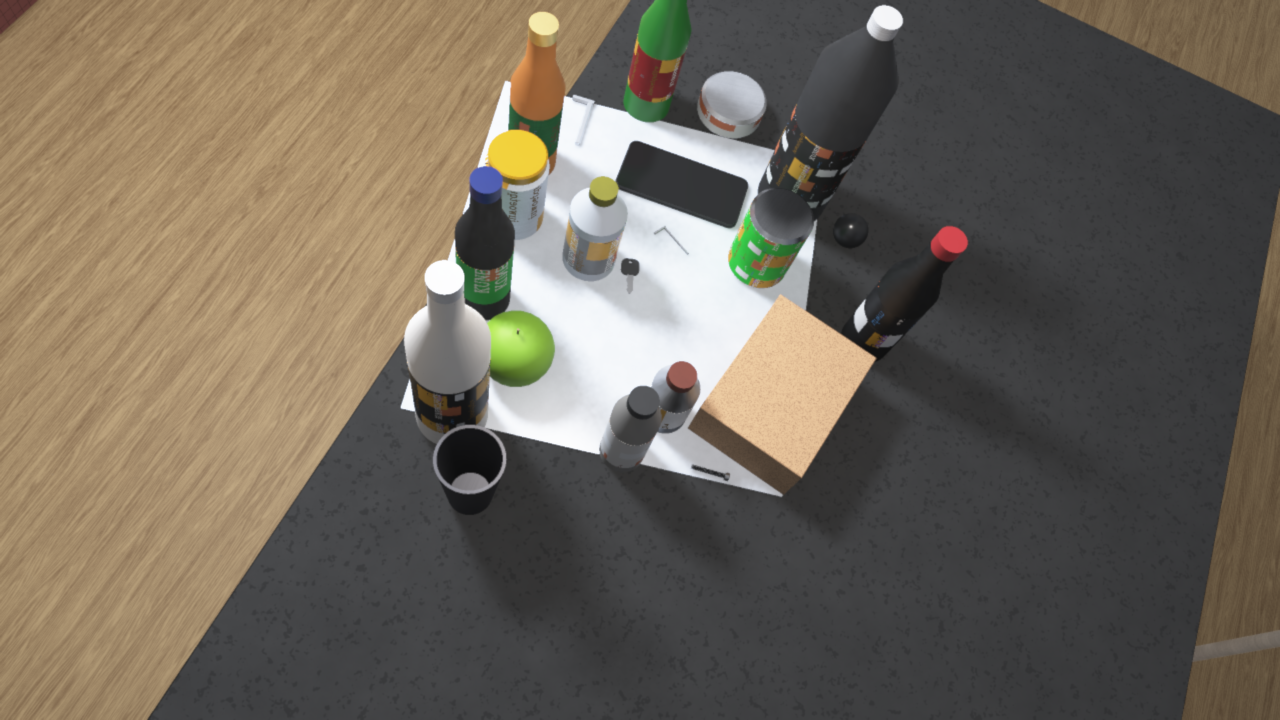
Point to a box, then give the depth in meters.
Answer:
(782, 395), 1.014 meters

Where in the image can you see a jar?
(521, 178)

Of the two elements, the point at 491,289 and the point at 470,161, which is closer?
the point at 491,289

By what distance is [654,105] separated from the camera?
1185mm

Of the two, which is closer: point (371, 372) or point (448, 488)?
point (448, 488)

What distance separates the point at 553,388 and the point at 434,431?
14.5 centimetres

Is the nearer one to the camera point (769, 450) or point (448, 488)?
point (448, 488)

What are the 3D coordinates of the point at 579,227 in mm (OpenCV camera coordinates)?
(-65, -141, 1017)

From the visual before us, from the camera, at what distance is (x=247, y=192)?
80.40 inches

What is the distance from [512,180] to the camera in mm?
1004

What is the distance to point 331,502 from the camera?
96.0 cm

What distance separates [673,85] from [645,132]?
7.2cm

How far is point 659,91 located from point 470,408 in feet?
1.587

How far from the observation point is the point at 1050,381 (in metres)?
1.155

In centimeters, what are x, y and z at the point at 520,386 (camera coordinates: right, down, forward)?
(-12.7, 2.8, 101.2)

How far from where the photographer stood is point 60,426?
178.3cm

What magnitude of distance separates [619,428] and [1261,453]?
6.299ft

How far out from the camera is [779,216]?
1054 millimetres

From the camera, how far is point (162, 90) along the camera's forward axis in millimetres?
2111
